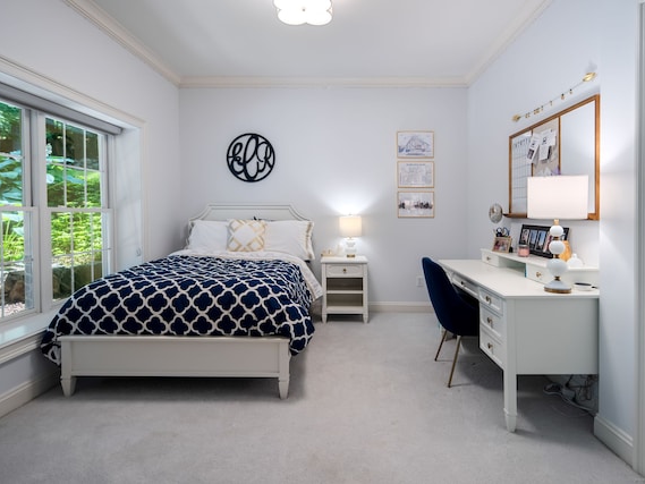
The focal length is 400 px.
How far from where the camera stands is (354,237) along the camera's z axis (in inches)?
174

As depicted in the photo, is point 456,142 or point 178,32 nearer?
point 178,32

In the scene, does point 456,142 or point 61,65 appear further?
point 456,142

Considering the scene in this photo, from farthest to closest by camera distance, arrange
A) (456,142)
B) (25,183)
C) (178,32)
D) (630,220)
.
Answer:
1. (456,142)
2. (178,32)
3. (25,183)
4. (630,220)

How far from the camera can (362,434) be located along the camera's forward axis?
2.02 meters

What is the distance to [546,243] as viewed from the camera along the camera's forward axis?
102 inches

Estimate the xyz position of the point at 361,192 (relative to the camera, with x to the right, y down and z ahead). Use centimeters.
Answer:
(43, -55, 444)

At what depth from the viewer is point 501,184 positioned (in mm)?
3483

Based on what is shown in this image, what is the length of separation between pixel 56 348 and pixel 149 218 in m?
1.59

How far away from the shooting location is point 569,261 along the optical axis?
2.20 m

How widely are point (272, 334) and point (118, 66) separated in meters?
2.55

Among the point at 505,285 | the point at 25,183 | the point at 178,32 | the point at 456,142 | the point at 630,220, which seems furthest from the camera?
the point at 456,142

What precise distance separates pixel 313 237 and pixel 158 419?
104 inches

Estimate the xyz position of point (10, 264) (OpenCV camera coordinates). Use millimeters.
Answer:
(-2007, 146, 2599)

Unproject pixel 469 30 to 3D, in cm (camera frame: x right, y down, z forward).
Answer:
(120, -172, 325)

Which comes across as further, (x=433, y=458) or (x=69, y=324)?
(x=69, y=324)

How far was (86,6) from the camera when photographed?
2783 mm

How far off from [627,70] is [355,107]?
293 centimetres

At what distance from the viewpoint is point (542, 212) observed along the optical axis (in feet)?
7.05

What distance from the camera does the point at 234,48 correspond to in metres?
3.60

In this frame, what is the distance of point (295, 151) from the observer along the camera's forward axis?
444 cm

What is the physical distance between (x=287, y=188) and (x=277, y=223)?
1.49 ft

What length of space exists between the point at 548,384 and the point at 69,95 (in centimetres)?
366
